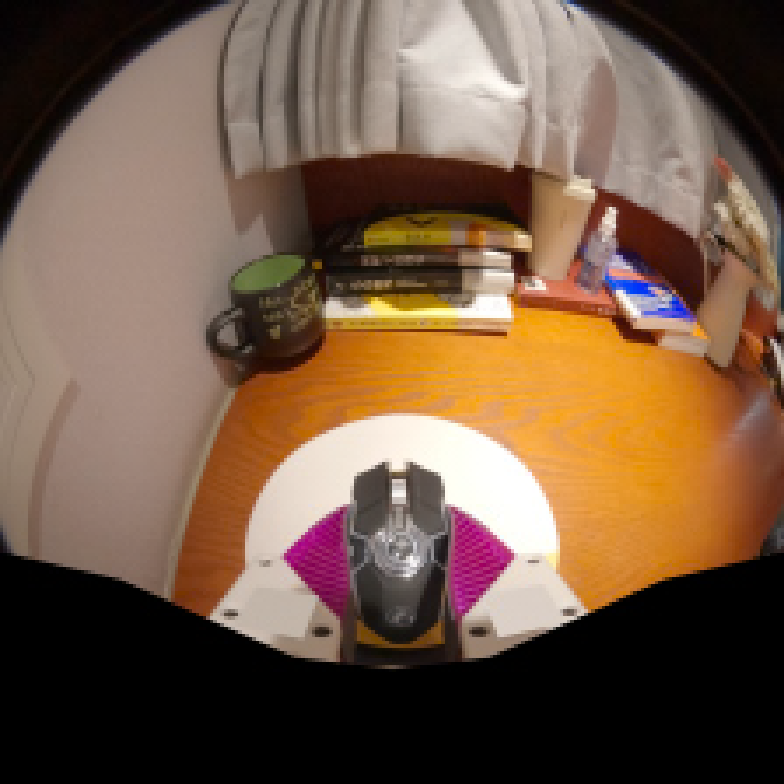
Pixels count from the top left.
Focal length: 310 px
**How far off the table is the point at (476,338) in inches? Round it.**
0

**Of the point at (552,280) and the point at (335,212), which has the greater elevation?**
point at (335,212)

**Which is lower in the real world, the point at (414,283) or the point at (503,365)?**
point at (503,365)

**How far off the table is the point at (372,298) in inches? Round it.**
1

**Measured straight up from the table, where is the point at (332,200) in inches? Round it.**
4

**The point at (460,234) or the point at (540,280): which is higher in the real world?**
point at (460,234)

